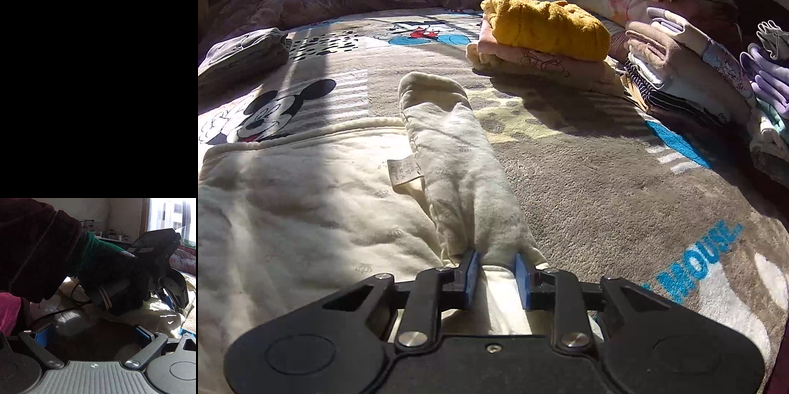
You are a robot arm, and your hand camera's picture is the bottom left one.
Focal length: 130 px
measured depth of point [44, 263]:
5.7 inches.
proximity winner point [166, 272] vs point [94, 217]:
Point [166, 272].
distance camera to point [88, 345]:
7.1 inches.
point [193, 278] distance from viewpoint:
35.6 inches.
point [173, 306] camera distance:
9.3 inches.
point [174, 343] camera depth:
3.2 inches.
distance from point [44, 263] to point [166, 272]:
7.0 inches.
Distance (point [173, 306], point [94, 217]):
87.9 inches.
